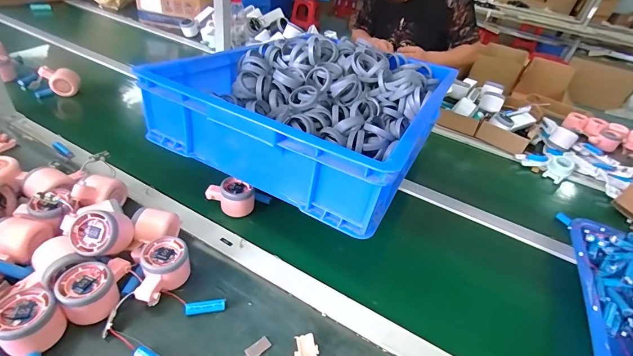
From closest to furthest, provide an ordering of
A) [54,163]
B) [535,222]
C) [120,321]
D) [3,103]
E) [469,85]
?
[120,321]
[54,163]
[3,103]
[535,222]
[469,85]

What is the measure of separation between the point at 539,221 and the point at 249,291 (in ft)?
2.624

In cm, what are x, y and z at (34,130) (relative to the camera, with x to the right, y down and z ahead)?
(-58.0, -9.7, 67.7)

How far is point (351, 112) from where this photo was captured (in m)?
0.620

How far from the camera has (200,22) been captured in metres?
1.350

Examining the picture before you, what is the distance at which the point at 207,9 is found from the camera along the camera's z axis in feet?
4.386

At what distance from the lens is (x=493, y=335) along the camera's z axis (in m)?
0.564

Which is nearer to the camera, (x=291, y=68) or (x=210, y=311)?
(x=210, y=311)

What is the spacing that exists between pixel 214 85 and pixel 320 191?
33.0 centimetres

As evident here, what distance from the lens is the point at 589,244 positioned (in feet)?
1.970

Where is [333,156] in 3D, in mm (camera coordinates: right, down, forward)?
(20, -27, 405)

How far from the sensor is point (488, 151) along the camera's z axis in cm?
95.0

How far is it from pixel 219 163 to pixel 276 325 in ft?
0.850

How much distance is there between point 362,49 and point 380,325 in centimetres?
57.6

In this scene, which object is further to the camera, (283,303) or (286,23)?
(286,23)

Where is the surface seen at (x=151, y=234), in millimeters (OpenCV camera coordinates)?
(-237, 81, 475)

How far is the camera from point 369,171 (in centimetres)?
38.6

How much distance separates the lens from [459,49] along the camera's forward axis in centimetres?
142.1

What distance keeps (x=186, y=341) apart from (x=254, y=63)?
509mm

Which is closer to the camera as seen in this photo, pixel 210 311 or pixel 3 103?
pixel 210 311

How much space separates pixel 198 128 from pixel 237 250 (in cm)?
20.0

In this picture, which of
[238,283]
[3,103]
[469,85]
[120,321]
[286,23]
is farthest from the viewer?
[286,23]

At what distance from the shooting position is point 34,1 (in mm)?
1430
